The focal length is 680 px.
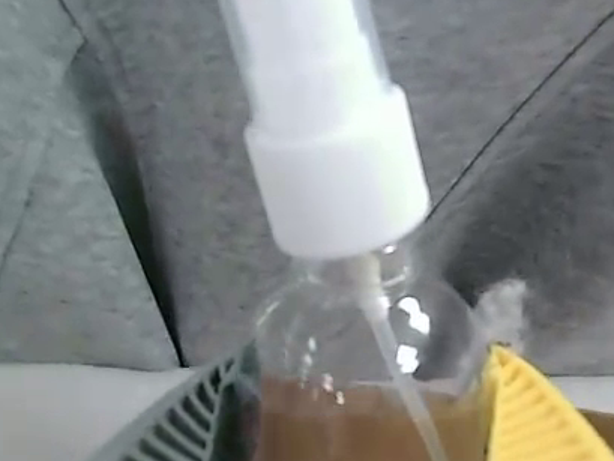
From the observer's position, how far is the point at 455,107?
20.0cm

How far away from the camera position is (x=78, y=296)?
234mm

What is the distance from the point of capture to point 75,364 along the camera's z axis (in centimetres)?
25.7

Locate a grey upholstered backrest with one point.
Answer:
[604, 86]

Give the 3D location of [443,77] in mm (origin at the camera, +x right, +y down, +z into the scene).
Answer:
(40, -45, 195)

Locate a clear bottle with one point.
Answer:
(356, 373)

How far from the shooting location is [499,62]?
19.1 centimetres

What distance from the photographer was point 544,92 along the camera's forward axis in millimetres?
196

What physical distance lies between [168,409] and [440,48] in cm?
13.2

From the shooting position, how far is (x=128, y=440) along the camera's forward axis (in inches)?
3.71

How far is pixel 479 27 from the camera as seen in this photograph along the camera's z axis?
0.187m

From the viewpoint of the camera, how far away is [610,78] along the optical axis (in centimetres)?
19.1

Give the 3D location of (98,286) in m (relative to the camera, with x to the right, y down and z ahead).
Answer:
(-0.070, 0.019, 0.231)
